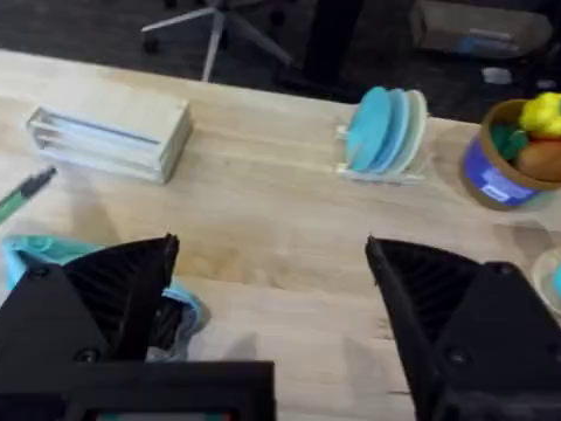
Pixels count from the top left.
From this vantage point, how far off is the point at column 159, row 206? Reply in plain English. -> About 56.8 centimeters.
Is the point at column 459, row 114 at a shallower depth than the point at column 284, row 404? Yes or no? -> No.
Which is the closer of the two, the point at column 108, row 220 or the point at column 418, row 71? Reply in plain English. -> Going with the point at column 108, row 220.
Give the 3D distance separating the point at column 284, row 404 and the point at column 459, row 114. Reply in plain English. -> About 162.0 centimeters apart.
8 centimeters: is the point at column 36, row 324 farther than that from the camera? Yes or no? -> Yes.
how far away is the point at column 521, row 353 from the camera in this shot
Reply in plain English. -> 11.0 centimeters.
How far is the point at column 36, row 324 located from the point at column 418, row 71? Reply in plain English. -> The distance is about 197.5 centimeters.
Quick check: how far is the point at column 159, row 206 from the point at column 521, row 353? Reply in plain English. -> Estimated: 51.0 centimeters.
